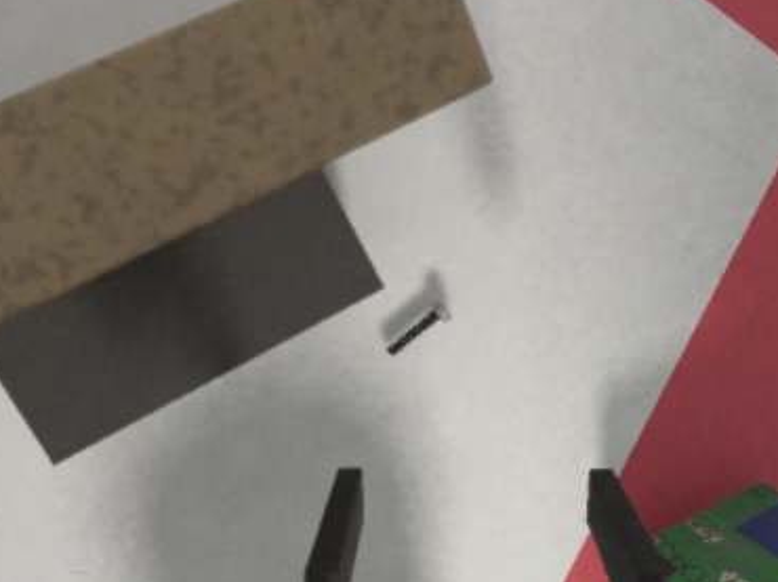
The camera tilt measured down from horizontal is 82°.
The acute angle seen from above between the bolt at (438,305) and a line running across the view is 38°.
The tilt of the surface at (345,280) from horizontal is 0°.
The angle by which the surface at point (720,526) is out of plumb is 0°.
